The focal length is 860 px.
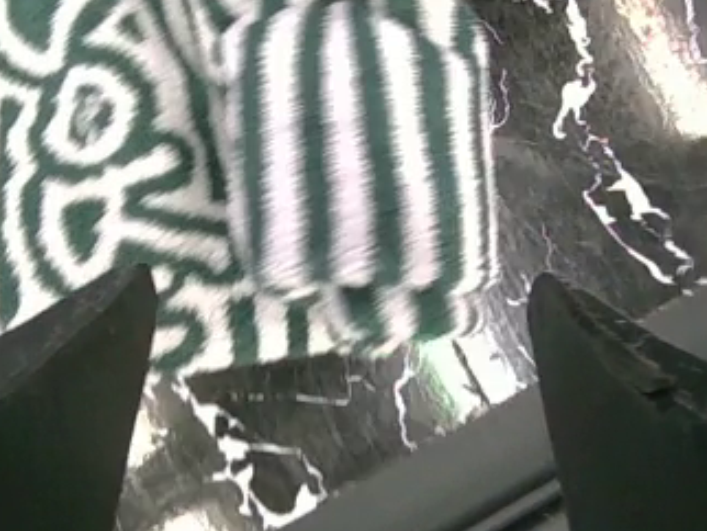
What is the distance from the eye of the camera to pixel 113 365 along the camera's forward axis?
130mm

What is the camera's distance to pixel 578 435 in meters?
0.13

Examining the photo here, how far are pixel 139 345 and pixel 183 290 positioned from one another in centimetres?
11.1

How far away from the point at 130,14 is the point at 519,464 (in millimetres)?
194

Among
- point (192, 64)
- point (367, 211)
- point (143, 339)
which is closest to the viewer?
point (143, 339)

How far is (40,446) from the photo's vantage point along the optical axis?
0.10 metres

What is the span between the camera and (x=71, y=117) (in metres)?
0.25

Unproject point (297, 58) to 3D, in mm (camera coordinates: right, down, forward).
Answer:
(-14, -52, 211)

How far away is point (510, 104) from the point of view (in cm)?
28.5

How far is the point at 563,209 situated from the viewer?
0.29 m

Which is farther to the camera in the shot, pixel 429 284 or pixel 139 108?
pixel 139 108

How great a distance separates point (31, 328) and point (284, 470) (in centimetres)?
18.5

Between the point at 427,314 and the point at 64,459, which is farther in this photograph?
the point at 427,314

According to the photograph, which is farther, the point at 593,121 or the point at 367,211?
the point at 593,121

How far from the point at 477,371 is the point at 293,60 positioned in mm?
131

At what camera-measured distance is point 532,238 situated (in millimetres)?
289

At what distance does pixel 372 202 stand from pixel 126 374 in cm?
9.2

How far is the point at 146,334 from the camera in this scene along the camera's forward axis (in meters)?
0.15

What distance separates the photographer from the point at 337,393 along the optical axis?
0.29m

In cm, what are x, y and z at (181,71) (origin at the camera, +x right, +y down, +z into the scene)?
(-5.1, -5.7, 24.7)

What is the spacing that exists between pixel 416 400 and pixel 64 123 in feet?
0.47

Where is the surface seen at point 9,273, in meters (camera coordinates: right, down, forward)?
(-0.101, 0.002, 0.252)

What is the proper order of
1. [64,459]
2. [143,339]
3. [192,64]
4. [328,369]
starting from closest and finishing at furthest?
[64,459], [143,339], [192,64], [328,369]
